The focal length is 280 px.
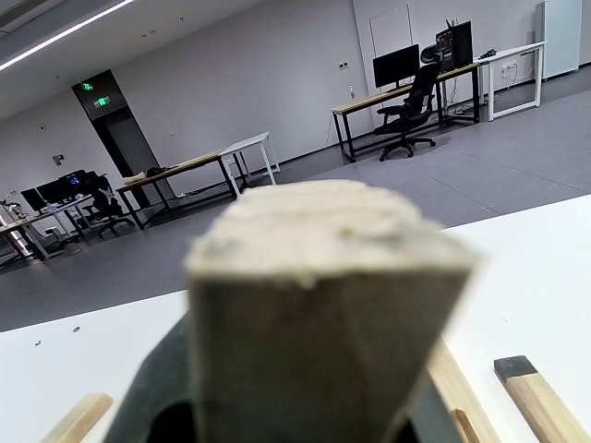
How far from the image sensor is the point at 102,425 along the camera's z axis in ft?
1.017

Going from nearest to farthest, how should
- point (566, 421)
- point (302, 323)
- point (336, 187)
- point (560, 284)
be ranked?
point (302, 323)
point (336, 187)
point (566, 421)
point (560, 284)

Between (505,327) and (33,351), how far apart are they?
0.696 metres

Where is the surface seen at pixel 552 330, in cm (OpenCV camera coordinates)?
(22.7, 7.9, 24.4)

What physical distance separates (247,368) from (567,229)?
0.439m

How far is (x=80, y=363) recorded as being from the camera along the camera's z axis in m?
0.414

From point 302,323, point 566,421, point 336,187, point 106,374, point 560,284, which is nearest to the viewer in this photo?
point 302,323

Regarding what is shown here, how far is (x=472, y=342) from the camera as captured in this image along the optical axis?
0.848 ft

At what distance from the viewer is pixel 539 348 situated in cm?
23.5

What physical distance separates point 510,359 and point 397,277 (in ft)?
0.862

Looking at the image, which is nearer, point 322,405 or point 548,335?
point 322,405

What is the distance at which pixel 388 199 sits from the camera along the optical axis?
0.071 m

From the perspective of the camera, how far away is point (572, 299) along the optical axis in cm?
26.1

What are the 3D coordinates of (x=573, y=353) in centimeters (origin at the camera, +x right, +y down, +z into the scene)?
(22.7, 9.1, 22.2)

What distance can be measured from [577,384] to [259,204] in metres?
0.284

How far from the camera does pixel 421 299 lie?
0.050 metres

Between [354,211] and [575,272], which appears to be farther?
[575,272]

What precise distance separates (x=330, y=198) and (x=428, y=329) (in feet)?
0.124

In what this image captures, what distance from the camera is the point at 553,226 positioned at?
345 millimetres

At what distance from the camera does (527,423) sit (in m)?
0.196

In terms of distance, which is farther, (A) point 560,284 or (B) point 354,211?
(A) point 560,284

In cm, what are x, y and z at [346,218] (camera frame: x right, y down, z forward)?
(1.2, -0.5, 6.2)

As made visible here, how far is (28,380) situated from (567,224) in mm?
779
